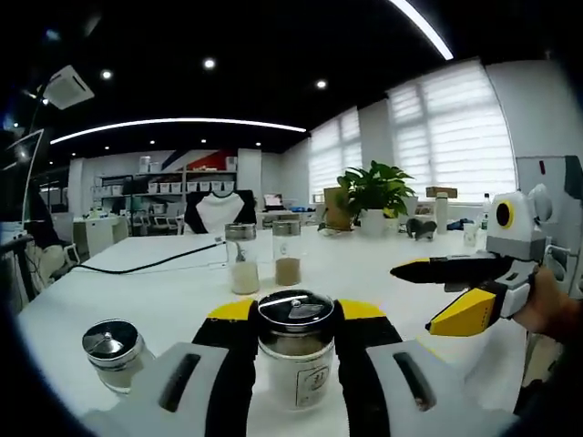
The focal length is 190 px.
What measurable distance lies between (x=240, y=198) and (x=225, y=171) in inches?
158.24

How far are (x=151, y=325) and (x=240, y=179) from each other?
513.7 centimetres

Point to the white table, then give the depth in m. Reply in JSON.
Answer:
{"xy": [173, 292], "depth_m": 0.278}

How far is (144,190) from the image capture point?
2690mm

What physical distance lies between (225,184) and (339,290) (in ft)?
16.16

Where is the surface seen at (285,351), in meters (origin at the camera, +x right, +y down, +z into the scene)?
(-0.006, 0.071, 0.083)

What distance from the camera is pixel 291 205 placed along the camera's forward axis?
381.9 cm

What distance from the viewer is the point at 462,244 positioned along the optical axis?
54.9 cm

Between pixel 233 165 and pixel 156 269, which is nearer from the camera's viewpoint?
pixel 156 269

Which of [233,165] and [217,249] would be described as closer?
[217,249]

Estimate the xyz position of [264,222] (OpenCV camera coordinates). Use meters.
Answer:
(-0.752, 0.131, 4.329)

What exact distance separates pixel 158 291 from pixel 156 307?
0.200 ft

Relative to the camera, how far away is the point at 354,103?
288.7cm

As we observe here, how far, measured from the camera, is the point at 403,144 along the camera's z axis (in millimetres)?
2224

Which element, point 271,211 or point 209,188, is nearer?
point 271,211

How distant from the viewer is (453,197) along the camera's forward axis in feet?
4.25

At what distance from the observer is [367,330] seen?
68 mm

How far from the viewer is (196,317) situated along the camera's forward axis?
21.9 centimetres
